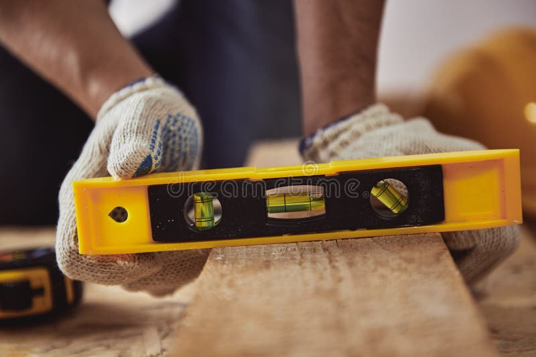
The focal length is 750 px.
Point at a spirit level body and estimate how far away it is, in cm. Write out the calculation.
Position in the image: (461, 202)
Edges: (76, 216), (518, 186)
Size in pixels = √((518 - 76)² + (216 - 186)²) = 443 px
Physical size ≈ 22.3 cm
Depth = focal length · physical size / size in pixels = 750 · 22.3 / 443 = 37.8 cm
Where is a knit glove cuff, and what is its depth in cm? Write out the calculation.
Position in the image: (345, 133)
Edges: (301, 153), (394, 113)
Size in pixels = √((394 - 301)² + (153 - 113)²) = 101 px
Physical size ≈ 6.3 cm
Depth = focal length · physical size / size in pixels = 750 · 6.3 / 101 = 46.8 cm
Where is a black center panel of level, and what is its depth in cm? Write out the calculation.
Position in the image: (256, 211)
Edges: (151, 215), (441, 195)
Size in pixels = √((441 - 151)² + (215 - 195)²) = 291 px
Physical size ≈ 14.7 cm
Depth = focal length · physical size / size in pixels = 750 · 14.7 / 291 = 37.9 cm
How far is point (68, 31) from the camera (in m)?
0.501
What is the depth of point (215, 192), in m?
0.379
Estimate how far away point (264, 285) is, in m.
0.344
